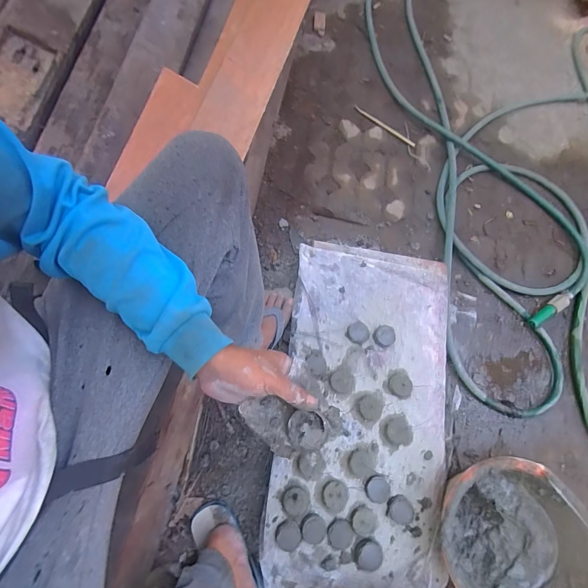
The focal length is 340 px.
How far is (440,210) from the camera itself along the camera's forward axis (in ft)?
2.855

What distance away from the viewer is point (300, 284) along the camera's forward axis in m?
0.749

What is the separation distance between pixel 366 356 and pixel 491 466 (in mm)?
276

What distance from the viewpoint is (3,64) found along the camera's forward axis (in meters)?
0.675

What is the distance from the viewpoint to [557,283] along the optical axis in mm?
843

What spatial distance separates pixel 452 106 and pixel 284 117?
1.642 ft

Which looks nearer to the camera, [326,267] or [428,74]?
[326,267]

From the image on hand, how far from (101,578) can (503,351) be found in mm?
832

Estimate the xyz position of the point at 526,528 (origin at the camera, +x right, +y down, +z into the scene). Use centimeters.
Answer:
(41.5, 41.8, 60.7)

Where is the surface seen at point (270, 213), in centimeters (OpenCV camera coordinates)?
(-6.0, -20.7, 87.1)

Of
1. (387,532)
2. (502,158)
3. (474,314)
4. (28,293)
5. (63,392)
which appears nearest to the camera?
(63,392)

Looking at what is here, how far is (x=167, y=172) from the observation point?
1.280 ft

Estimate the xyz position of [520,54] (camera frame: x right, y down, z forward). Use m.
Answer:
(0.613, -0.650, 0.923)

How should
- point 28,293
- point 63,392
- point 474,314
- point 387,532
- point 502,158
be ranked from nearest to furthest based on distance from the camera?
point 63,392 < point 28,293 < point 387,532 < point 474,314 < point 502,158

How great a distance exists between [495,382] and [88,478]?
0.787 metres

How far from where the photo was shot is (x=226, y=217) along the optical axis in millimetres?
431

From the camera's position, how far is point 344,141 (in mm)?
950

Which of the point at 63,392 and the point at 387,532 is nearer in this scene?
the point at 63,392

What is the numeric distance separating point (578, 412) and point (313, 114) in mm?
986

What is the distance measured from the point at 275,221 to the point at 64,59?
1.840ft

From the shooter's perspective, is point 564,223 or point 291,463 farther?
point 564,223

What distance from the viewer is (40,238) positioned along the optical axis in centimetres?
33.2

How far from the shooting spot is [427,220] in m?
0.879
